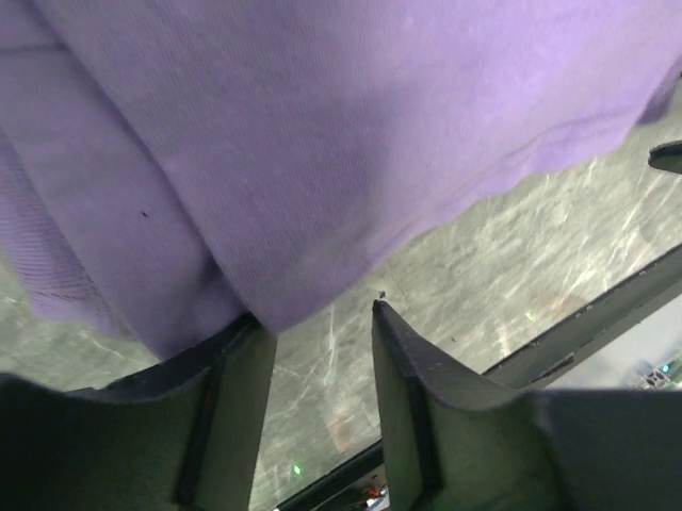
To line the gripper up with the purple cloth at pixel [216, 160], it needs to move 19 mm to the left.
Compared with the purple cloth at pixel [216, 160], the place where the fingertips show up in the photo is lower.
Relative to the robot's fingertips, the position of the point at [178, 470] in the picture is lower.
